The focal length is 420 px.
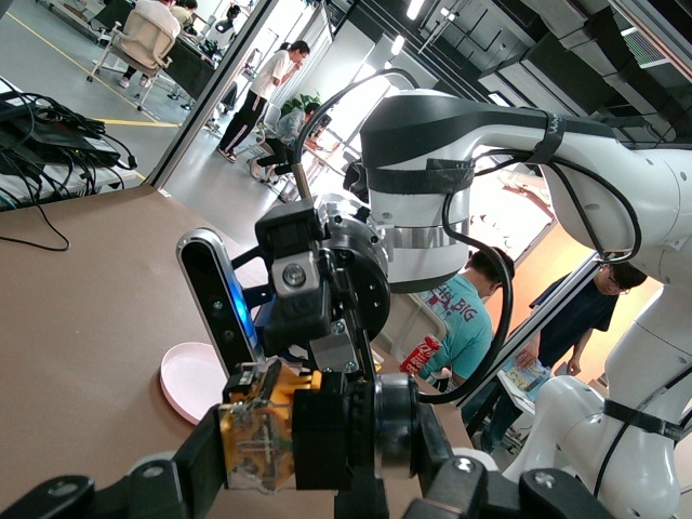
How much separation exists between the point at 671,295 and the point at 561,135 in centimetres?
34.6

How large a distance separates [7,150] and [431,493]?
1061 millimetres

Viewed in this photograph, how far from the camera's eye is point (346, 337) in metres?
0.278

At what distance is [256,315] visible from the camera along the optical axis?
0.310m

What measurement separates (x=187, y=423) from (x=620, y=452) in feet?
2.100

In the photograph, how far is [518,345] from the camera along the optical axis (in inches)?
58.93

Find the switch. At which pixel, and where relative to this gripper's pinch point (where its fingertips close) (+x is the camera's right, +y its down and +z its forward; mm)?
(260,443), offset (-18, -5, -32)

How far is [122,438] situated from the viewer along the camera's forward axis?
0.542 meters

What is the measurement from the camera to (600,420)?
2.115ft

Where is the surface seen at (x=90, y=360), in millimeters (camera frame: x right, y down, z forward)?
(-379, 141, 608)

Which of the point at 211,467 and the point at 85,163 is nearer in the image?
the point at 211,467

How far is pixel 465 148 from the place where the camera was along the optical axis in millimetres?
387

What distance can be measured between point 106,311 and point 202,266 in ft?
1.872

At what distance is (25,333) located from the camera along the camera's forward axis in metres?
0.574

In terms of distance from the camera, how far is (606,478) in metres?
0.606

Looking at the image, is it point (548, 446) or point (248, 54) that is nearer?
point (548, 446)

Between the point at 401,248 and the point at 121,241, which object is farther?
the point at 121,241

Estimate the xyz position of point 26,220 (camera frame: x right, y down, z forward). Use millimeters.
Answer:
(-598, -82, 769)
